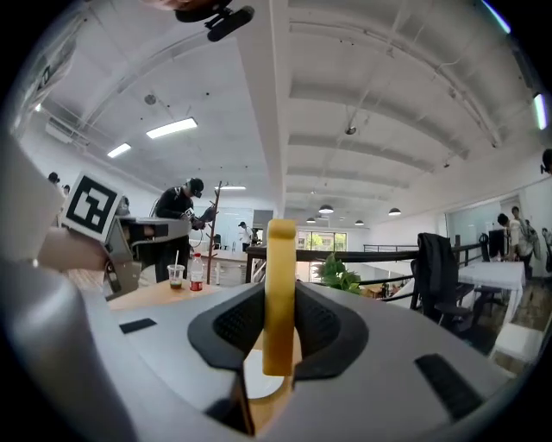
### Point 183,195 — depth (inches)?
about 53.3 in

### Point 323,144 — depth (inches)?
about 125.7 in

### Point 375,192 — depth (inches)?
about 205.6 in

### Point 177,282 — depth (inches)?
about 22.3 in

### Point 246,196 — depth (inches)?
about 228.2 in

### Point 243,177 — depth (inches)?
about 212.4 in

